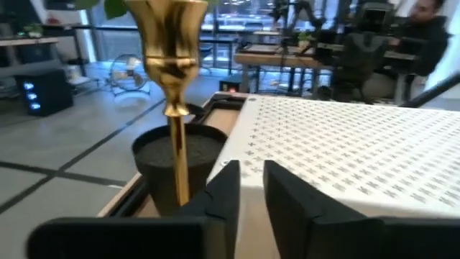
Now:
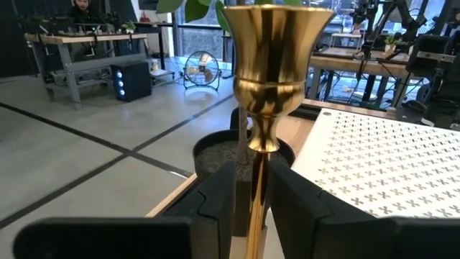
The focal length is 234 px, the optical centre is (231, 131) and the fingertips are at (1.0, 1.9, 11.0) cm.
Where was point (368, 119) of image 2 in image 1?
[285, 100]
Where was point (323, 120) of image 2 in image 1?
[249, 105]
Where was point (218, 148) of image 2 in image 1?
[158, 144]
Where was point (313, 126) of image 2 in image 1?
[241, 111]
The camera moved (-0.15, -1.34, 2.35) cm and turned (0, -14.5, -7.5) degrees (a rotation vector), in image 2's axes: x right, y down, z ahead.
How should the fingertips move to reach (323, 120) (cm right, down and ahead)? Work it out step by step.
In image 1: (249, 105)
Lens distortion: small
Without the rotation = (249, 105) rotated by (0, 14.5, 7.5) degrees = (314, 110)
Disparity in y = 110 − 120 = -10 px
Pixels from centre = 110 − 131 = -21 px
Depth = (focal length × move down − pixels from centre × move ahead) / disparity = (234 × (-1.34) − (-21) × 2.35) / (-10) = (-313.56 − (-49.35)) / (-10) = -264.21 / (-10) = 26.4 cm
Right of the camera = (x − centre x) × depth / focal length = (323 − 231) × 26.4 / 234 = 10.4 cm
Down from the camera = (y − centre y) × depth / focal length = (120 − 131) × 26.4 / 234 = -1.2 cm
Offset = (right, down, depth) − fingertips = (10.4, -1.2, 26.4) − (1.0, 1.9, 11.0) = (9.4, -3.1, 15.4) cm
Would closing now pinch that exact spot? no
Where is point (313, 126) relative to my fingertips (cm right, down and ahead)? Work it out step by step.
In image 1: (241, 111)
Lens distortion: small, but the shift is too small to rely on once the turn is undone
Estimated depth ≈ 25.2 cm
Right of the camera = (x − centre x) × depth / focal length = (313 − 231) × 25.2 / 234 = 8.8 cm
Down from the camera = (y − centre y) × depth / focal length = (126 − 131) × 25.2 / 234 = -0.5 cm
Offset = (right, down, depth) − fingertips = (8.8, -0.5, 25.2) − (1.0, 1.9, 11.0) = (7.8, -2.4, 14.2) cm
Would closing now pinch that exact spot? no
